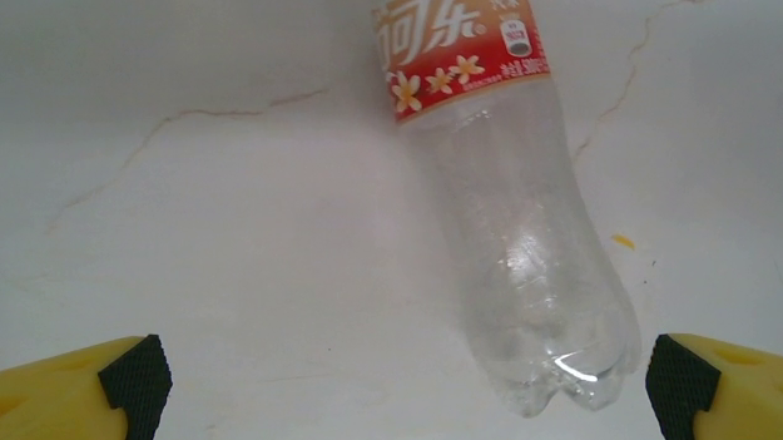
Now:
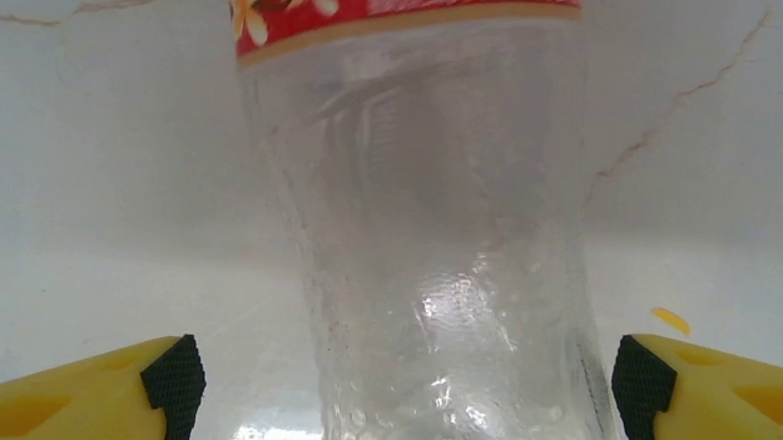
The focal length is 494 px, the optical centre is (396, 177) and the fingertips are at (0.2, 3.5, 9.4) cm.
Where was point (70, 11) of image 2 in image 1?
[266, 106]
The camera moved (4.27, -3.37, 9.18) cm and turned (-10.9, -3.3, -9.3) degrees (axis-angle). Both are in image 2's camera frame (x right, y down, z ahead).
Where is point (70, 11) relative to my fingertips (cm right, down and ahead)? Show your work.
In image 1: (266, 106)
Lens distortion: small
Corrected for the turn = (266, 106) rotated by (10.9, 3.3, 9.3) degrees = (312, -11)
Disparity in x = 312 - 70 = 242 px
Pixels from centre = 312 - 396 = -84 px
Depth = (focal length * move right - pixels from centre * move ahead) / disparity = (494 * 4.27 - (-84) * 9.18) / 242 = (2109.38 - (-771.12)) / 242 = 2880.5 / 242 = 11.9 cm
Right of the camera = (x - centre x) * depth / focal length = (70 - 396) * 11.9 / 494 = -7.9 cm
Down from the camera = (y - centre y) * depth / focal length = (11 - 177) * 11.9 / 494 = -4.0 cm
Offset = (right, down, depth) - fingertips = (-7.9, -4.0, 11.9) - (0.2, 3.5, 9.4) = (-8.1, -7.5, 2.5) cm
Between the fingers? no
